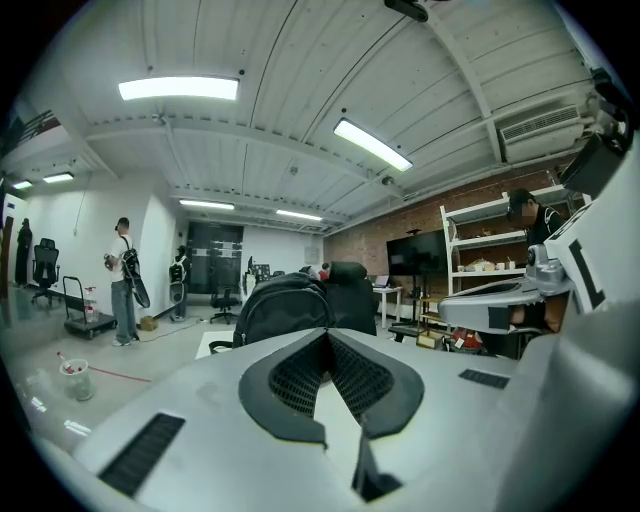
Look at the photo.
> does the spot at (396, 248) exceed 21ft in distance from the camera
no
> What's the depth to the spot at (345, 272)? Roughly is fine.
4ft
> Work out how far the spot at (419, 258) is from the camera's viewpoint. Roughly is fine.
8ft
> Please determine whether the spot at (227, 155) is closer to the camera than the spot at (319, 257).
yes
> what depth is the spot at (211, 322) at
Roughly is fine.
8ft
